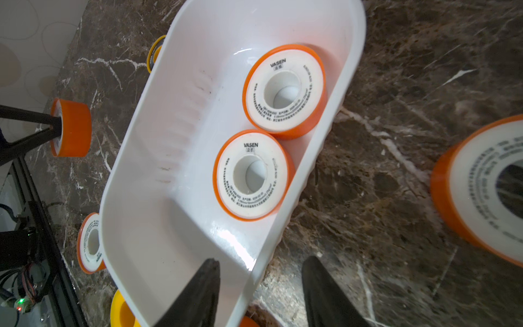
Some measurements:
1. Distance, please: fingertips to the adjacent orange spool located at 71,144. Write numbers in words.
Twenty-eight centimetres.
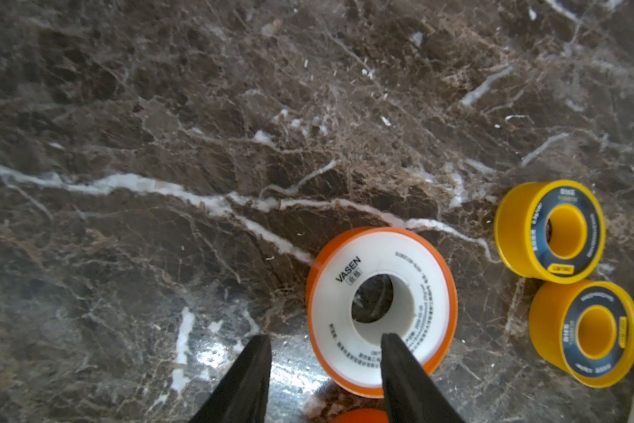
2. Distance, please: fingertips to the orange sealing tape spool located at 365,253. Write numbers in words.
Four centimetres.
